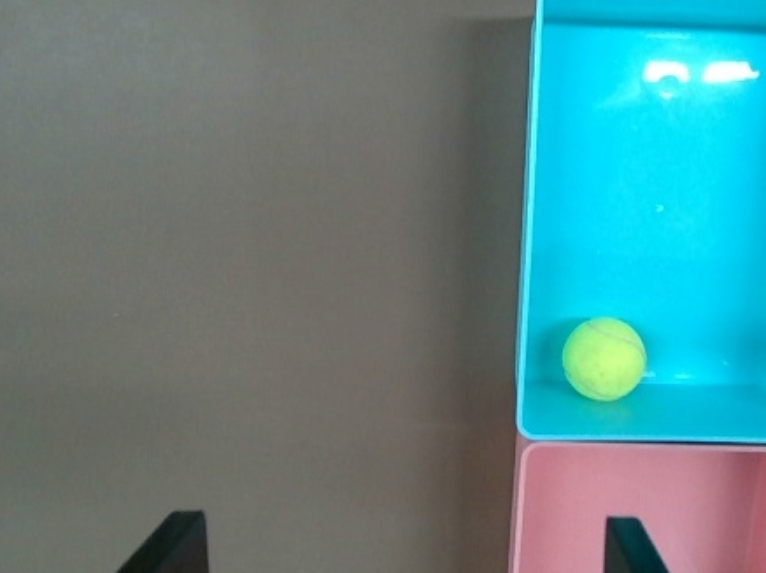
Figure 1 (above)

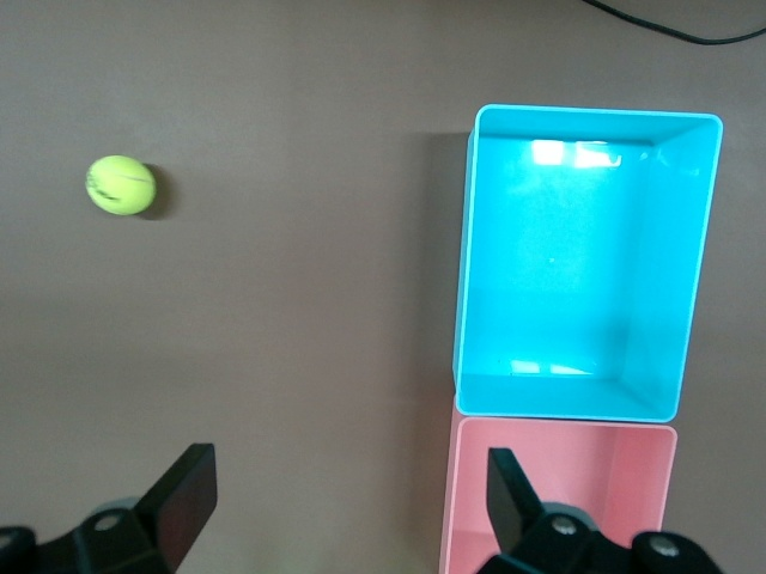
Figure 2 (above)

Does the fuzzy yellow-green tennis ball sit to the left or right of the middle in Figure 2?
left
